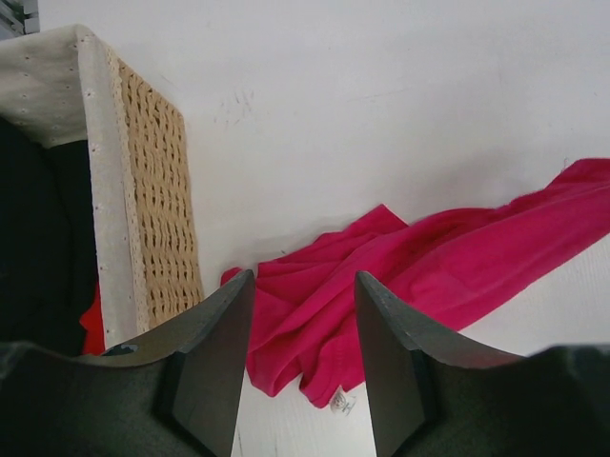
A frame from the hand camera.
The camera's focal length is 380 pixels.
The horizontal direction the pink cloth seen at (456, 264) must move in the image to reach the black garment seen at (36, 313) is left.
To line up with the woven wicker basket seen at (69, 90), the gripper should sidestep left.
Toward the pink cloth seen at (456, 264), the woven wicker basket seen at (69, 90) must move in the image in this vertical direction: down.
